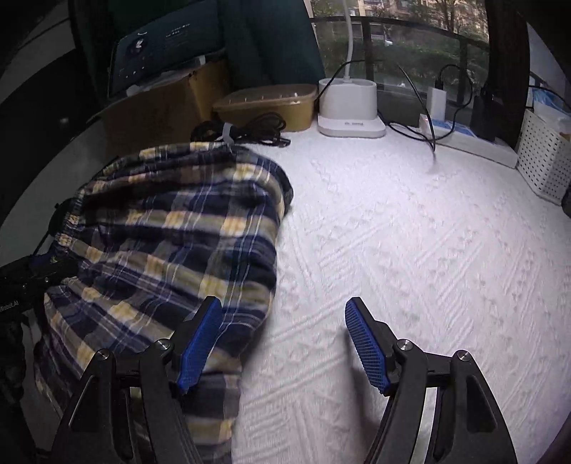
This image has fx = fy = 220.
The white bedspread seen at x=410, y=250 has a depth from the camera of 6in.
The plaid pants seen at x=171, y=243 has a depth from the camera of 6in.
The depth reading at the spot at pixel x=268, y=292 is 5in.
